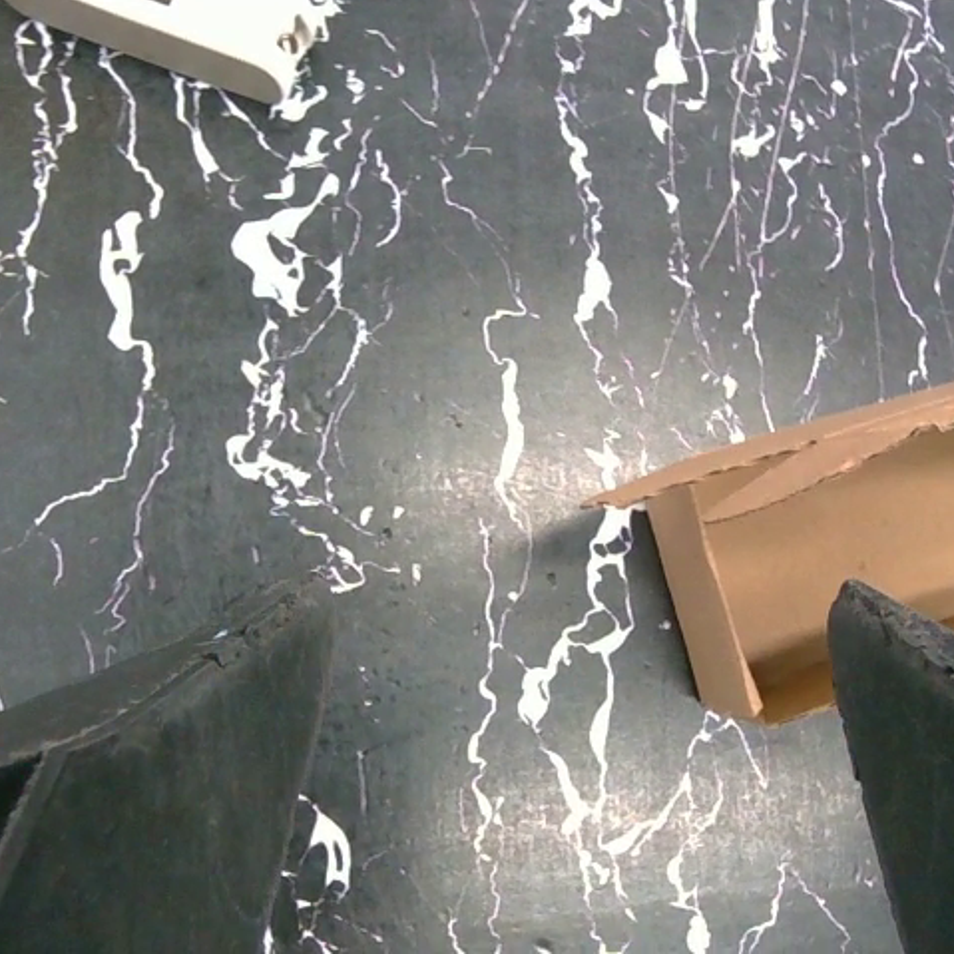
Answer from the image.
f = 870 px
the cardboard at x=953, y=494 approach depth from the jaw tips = 6.0 in
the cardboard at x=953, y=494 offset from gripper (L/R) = 6.2 in to the right
